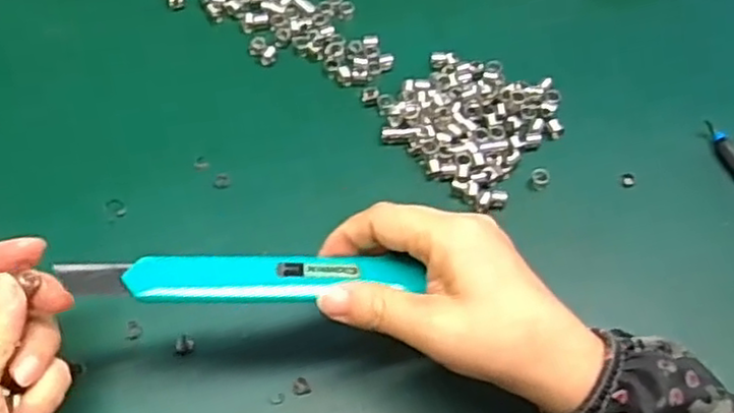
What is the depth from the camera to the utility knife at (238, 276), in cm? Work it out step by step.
Edges: (58, 281), (427, 278)
Actual size across the view ≈ 15.7 cm
Size in the image = sqrt((427 - 58)^2 + (281 - 278)^2) = 369 px
Focal length ≈ 710 px
Depth = focal length * actual size / size in the image = 710 * 15.7 / 369 = 30.2 cm
